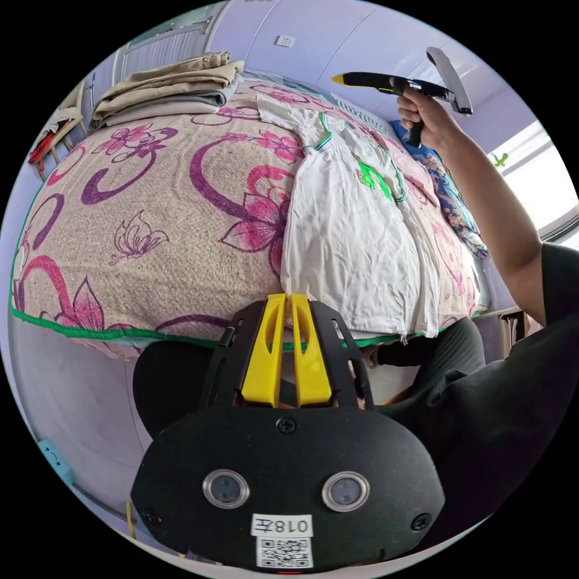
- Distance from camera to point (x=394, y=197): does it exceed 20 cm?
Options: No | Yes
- Yes
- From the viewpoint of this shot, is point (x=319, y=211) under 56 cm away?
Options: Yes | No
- Yes
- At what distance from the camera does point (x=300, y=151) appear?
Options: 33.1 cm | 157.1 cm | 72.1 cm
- 33.1 cm
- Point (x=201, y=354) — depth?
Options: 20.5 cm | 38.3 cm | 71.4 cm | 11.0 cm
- 20.5 cm
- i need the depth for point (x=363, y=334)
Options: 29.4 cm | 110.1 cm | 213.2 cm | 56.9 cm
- 29.4 cm
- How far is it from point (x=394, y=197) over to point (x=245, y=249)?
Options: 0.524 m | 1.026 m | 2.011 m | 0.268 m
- 0.524 m
